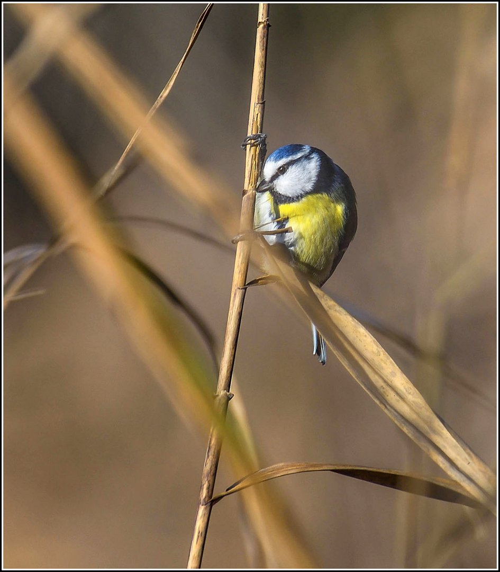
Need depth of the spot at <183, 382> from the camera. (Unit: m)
0.299 meters.

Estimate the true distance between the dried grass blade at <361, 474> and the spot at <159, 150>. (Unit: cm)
17.2 centimeters.

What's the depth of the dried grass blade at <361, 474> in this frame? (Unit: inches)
13.3 inches.

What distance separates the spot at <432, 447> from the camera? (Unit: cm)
33.4 centimeters.

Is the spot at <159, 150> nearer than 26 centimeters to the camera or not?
No.

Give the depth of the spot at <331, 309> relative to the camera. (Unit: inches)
14.3 inches.

